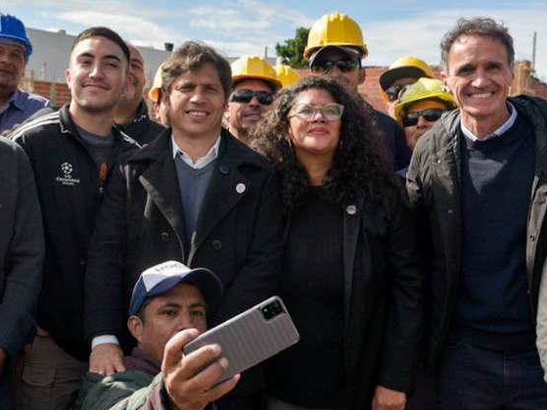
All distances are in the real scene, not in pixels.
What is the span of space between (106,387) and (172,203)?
3.17 ft

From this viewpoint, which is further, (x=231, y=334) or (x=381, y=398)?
(x=381, y=398)

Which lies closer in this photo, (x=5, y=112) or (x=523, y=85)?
(x=5, y=112)

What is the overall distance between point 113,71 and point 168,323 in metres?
1.51

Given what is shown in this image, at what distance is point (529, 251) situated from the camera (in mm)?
3071

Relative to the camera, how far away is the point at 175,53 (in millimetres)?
3354

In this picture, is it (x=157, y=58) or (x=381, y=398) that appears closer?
(x=381, y=398)

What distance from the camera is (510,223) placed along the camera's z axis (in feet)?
10.3

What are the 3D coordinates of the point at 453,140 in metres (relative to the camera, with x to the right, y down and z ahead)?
(0.77, -0.28, 3.27)

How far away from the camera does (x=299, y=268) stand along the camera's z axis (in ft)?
10.4

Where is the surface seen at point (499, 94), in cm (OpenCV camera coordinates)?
(94, -46, 320)

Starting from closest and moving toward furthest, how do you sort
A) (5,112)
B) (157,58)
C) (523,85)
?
(5,112) → (523,85) → (157,58)

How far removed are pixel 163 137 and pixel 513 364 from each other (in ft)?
5.69

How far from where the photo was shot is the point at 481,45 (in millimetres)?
3209

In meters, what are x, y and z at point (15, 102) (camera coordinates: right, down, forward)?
(-1.62, -0.64, 4.63)

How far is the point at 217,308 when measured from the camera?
9.94 ft

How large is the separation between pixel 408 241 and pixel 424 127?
1.73m

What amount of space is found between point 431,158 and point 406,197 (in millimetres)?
214

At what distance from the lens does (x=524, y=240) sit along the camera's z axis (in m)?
3.15

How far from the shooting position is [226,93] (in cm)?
336

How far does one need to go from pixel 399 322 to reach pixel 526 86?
17.0 m

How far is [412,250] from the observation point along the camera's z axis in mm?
3243

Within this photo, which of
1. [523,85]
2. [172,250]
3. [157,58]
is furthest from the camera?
[157,58]
